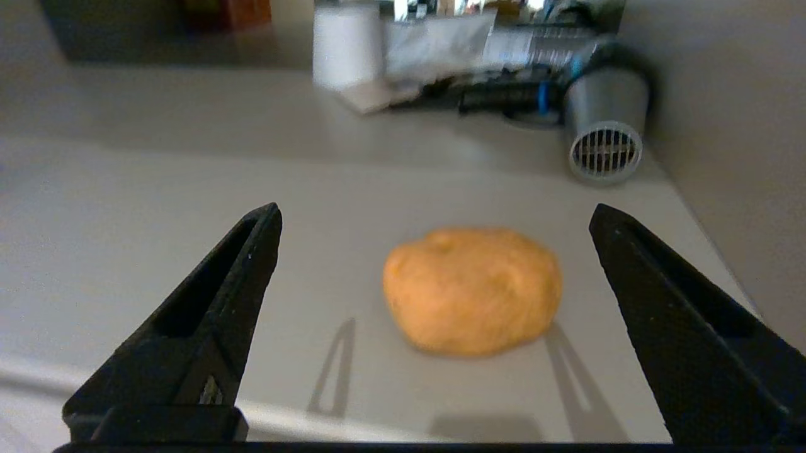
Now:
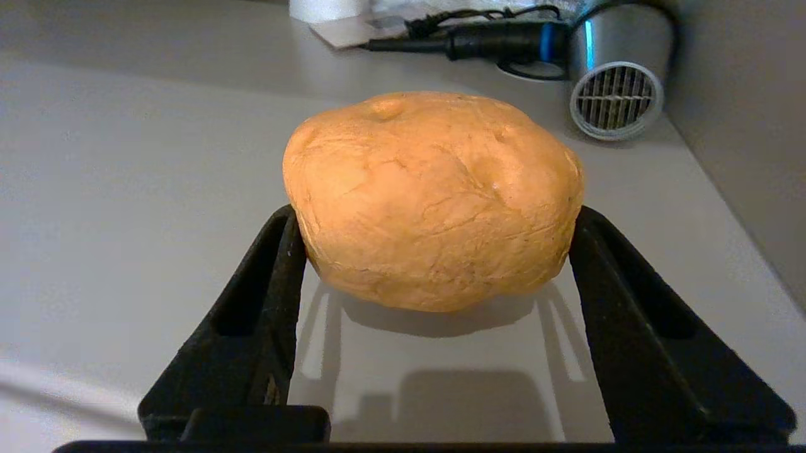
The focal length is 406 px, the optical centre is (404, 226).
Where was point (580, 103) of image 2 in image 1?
[576, 157]
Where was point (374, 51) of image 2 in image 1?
[392, 112]
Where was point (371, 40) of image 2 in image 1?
[391, 105]
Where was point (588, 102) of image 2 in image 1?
[583, 156]
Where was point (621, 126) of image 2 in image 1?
[611, 173]
